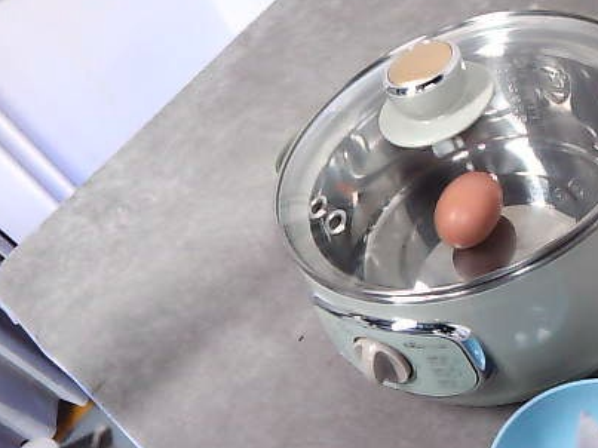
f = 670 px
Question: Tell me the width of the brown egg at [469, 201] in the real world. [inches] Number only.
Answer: 1.7

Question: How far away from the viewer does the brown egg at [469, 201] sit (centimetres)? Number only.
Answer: 44.1

